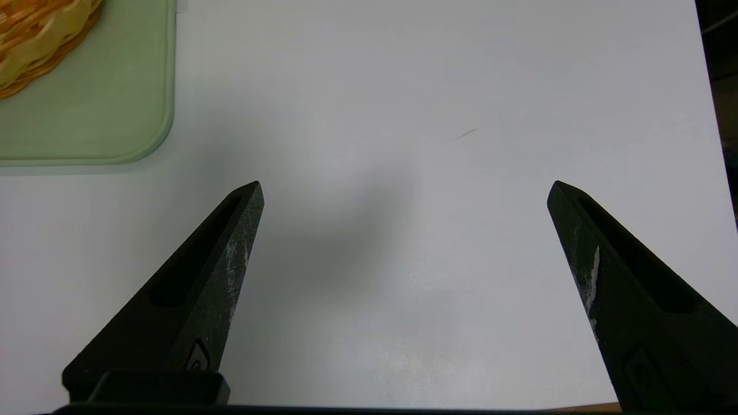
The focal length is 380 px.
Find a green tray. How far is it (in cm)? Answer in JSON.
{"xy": [90, 114], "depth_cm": 23.7}
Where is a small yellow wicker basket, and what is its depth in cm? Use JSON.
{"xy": [44, 25], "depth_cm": 19.7}
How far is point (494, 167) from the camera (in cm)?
26.5
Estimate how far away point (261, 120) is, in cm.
25.1
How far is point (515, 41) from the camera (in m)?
0.281
